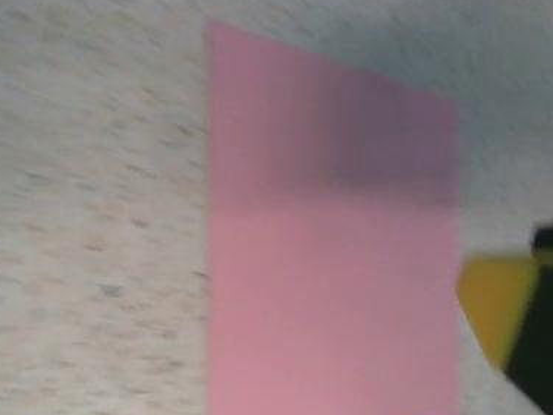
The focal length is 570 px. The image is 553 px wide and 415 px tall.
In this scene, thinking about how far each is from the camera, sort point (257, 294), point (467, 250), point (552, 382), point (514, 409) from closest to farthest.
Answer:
1. point (552, 382)
2. point (257, 294)
3. point (467, 250)
4. point (514, 409)

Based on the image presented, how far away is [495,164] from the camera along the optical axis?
39.4 centimetres

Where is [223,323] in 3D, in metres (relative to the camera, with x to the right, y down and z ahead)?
(-0.021, 0.046, 0.223)

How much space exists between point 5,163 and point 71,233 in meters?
0.03

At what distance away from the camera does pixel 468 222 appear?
36.6 cm

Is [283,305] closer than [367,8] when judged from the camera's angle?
Yes

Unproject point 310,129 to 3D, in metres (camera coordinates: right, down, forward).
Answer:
(0.014, -0.035, 0.266)

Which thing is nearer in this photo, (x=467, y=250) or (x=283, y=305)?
(x=283, y=305)

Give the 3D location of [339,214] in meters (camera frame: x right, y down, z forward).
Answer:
(0.029, 0.004, 0.278)

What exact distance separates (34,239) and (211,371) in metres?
0.09

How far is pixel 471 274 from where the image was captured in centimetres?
19.9

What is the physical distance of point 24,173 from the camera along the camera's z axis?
169 mm

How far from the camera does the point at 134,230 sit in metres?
0.20

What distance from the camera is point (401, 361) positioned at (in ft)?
1.01

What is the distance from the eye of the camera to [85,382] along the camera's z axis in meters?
0.18

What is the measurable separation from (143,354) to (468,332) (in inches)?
9.14

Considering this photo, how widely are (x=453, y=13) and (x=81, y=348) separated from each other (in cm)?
29.9

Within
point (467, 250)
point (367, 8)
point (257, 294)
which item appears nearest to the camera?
point (257, 294)

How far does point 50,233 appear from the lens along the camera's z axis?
17.4cm

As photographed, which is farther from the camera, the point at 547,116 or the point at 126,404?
the point at 547,116

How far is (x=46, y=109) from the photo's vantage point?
176 mm

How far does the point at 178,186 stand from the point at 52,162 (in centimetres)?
5.0

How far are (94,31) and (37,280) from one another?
86 mm
